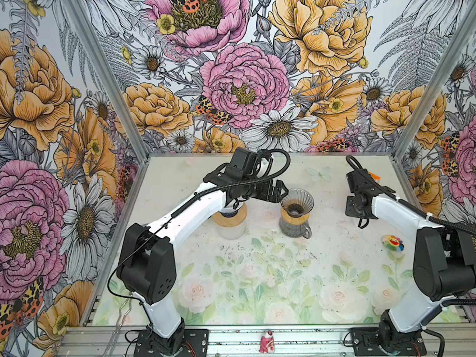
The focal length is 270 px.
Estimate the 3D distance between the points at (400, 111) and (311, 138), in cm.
38.0
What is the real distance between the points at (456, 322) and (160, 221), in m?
0.900
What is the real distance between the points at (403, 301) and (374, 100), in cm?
76.1
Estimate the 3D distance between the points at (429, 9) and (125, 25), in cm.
95.3
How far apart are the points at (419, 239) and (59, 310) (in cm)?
93.4
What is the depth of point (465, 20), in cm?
83.0
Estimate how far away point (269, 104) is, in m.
1.077
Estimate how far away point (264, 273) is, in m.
0.887
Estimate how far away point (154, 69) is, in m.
0.963
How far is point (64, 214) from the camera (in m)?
0.768
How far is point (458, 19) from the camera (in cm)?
84.5
